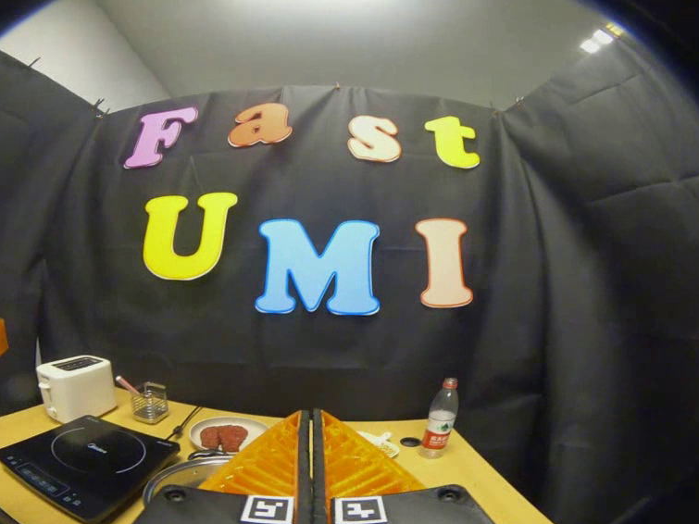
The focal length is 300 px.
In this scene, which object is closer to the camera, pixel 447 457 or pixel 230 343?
pixel 447 457

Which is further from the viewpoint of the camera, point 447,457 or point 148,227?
point 148,227

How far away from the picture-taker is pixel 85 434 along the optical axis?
0.976 ft

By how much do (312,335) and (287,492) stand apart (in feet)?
2.555

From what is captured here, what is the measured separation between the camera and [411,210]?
913 millimetres

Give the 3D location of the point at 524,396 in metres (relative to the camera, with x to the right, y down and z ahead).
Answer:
(0.555, 0.441, 0.708)

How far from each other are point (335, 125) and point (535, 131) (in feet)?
2.410

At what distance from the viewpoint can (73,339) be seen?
66.9 centimetres

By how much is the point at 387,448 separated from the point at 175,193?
1077 millimetres

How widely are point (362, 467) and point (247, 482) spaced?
4.0cm

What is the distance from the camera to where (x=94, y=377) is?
0.469 meters

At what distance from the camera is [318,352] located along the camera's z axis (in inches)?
32.03

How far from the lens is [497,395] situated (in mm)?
749

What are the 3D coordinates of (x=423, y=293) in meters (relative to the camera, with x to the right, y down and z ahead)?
(0.221, 0.103, 0.857)

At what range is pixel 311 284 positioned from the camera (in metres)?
0.846

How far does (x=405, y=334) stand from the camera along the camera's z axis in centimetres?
83.1

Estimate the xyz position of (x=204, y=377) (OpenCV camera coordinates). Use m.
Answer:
(-0.444, 0.402, 0.776)

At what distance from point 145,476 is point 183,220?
842 millimetres

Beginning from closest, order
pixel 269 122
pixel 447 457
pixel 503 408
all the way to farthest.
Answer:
pixel 447 457, pixel 503 408, pixel 269 122

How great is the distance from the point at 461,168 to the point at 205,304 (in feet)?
3.251

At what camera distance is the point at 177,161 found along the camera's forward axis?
0.910 meters

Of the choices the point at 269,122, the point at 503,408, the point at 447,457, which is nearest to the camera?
the point at 447,457

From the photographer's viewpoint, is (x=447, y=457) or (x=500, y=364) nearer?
(x=447, y=457)
